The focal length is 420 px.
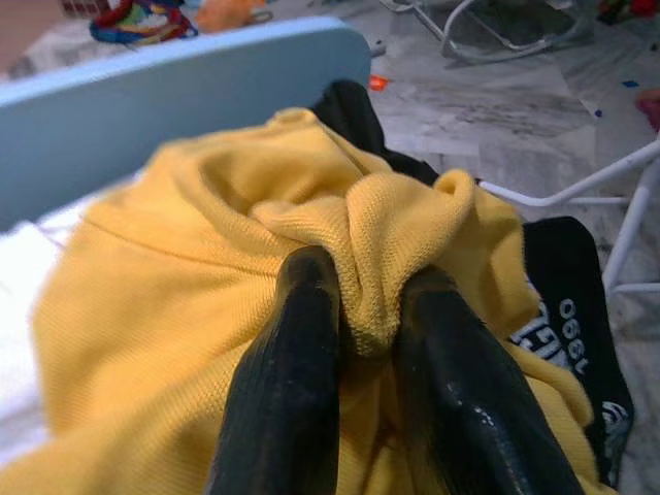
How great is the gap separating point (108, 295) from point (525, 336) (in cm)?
17.6

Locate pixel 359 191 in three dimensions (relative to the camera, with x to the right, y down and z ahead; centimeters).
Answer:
(0.6, -1.2, 9.2)

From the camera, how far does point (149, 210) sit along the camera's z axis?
149 millimetres

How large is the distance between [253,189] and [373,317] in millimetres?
75

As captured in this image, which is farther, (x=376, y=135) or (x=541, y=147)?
(x=541, y=147)

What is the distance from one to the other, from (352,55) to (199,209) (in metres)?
0.259

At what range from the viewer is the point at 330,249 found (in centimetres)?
8.3

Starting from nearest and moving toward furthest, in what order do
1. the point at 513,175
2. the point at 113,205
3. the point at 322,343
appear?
1. the point at 322,343
2. the point at 113,205
3. the point at 513,175

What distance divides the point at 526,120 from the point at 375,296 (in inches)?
53.11

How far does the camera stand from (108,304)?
12.9 cm

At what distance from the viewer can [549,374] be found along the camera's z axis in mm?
131

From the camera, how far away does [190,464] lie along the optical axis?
83 mm

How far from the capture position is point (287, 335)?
0.209 feet

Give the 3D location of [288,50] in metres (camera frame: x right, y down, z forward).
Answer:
(-0.031, -0.145, 0.309)

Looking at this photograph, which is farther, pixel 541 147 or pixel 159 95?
pixel 541 147

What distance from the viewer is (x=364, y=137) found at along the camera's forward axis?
0.248 meters

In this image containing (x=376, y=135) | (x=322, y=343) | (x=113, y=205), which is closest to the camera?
(x=322, y=343)

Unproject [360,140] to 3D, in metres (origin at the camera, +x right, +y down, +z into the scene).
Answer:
(0.017, -0.062, 0.247)

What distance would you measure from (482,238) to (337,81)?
17.7cm

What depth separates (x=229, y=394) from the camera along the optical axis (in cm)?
6.3

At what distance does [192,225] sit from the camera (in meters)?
0.130

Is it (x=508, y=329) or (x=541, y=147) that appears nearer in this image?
(x=508, y=329)

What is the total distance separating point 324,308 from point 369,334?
12mm
